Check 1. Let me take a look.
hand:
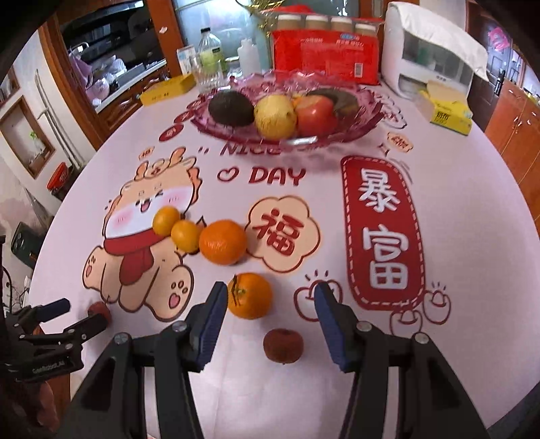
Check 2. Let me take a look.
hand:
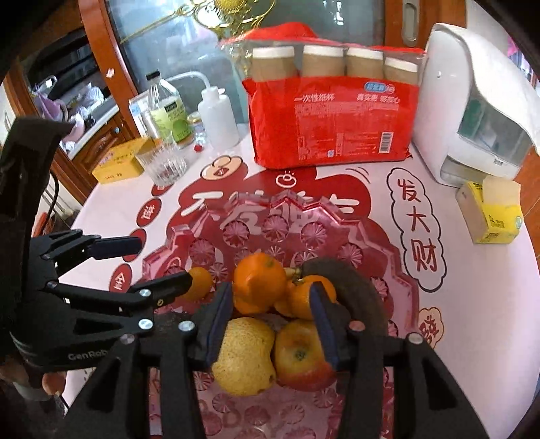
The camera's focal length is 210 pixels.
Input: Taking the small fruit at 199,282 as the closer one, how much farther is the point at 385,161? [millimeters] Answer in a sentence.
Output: Along the optical axis, the point at 385,161 lies beyond the small fruit at 199,282 by 131 millimetres.
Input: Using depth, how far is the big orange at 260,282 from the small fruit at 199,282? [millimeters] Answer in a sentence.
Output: Between the big orange at 260,282 and the small fruit at 199,282, the distance is 76 millimetres.
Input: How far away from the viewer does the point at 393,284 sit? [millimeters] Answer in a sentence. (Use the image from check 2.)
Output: The point at 393,284 has a depth from the camera of 158 millimetres.
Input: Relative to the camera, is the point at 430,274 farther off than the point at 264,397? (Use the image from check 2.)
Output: yep
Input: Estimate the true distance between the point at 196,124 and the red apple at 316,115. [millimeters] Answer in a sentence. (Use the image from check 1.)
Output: The distance separating the point at 196,124 and the red apple at 316,115 is roughly 156 millimetres.
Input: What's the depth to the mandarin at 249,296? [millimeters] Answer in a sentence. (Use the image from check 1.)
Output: In camera coordinates, the mandarin at 249,296 has a depth of 151 millimetres.
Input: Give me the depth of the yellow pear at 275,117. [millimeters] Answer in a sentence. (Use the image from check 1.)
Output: The camera is separated from the yellow pear at 275,117 by 234 millimetres.
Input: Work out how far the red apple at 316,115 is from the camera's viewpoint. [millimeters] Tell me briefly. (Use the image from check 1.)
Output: The depth of the red apple at 316,115 is 237 millimetres.
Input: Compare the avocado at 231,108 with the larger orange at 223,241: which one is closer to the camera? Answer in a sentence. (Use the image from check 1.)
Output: When the avocado at 231,108 and the larger orange at 223,241 are compared by distance to the camera, the closer is the larger orange.
